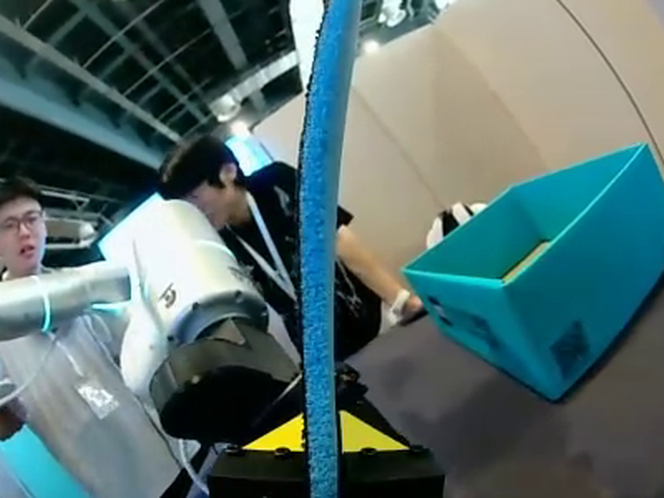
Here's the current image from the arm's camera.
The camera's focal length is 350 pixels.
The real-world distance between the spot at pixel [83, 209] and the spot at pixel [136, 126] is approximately 189 cm.
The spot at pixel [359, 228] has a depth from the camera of 199 cm.
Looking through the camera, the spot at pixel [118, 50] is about 342 cm away.
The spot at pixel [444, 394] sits 43 cm from the camera.
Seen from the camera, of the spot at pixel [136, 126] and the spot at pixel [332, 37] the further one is the spot at pixel [136, 126].
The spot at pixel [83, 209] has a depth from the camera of 528 cm.
